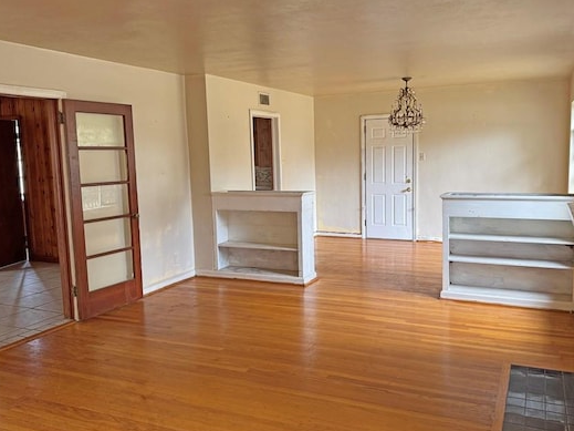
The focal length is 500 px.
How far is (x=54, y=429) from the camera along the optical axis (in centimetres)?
290

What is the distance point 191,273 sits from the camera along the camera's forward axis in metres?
6.35

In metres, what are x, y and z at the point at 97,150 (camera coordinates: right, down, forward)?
(-1.85, -0.64, 4.95)

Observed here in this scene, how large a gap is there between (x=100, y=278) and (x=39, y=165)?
3216mm

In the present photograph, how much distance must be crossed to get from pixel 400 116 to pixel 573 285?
3494mm

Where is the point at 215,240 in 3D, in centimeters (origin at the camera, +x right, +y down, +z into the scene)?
(-89, 32, 622)

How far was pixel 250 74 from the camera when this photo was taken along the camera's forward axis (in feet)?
19.9

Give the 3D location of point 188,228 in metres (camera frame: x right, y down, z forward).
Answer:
(-1.23, 0.16, 6.26)

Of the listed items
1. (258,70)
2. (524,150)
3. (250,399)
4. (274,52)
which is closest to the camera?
(250,399)

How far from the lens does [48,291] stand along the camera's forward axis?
5.85 metres

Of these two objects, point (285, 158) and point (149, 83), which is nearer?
point (149, 83)

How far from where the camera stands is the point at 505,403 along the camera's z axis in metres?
2.96

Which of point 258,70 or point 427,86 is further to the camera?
point 427,86

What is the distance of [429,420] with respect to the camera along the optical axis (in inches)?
111

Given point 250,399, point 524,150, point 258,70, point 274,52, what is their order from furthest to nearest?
point 524,150
point 258,70
point 274,52
point 250,399

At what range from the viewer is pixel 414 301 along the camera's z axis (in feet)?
16.4

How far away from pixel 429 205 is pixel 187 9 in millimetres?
5751

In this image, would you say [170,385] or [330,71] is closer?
[170,385]

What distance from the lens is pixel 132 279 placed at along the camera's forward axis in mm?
5409

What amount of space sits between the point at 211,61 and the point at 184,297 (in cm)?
253

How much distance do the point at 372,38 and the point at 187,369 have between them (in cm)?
303

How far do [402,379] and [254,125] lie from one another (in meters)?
6.42

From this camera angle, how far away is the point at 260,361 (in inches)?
146
